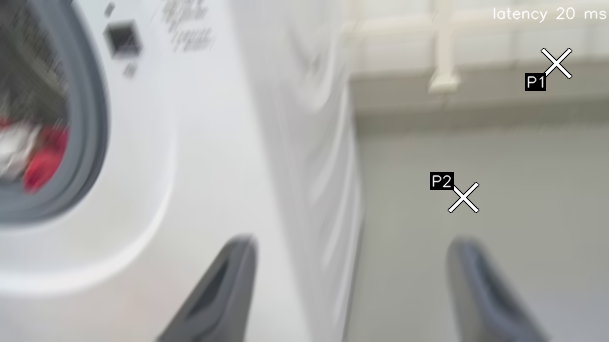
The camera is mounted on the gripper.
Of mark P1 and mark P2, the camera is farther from mark P1.
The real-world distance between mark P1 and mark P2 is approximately 50.1 centimetres.
